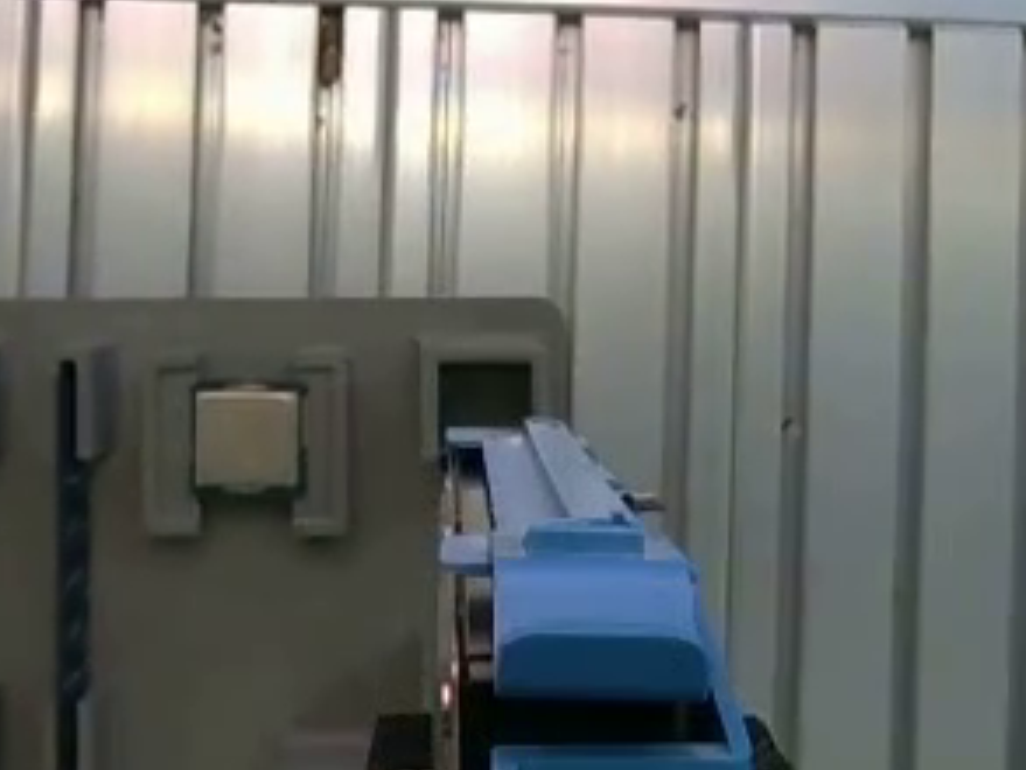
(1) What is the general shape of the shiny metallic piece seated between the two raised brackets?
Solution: It is roughly square.
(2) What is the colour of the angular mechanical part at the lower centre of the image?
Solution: Blue
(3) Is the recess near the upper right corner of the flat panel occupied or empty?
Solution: Empty
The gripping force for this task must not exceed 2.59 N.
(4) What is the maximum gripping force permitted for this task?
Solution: 2.59 N
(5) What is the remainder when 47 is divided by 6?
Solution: The remainder is 5.
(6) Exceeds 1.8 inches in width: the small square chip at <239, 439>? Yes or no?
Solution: No
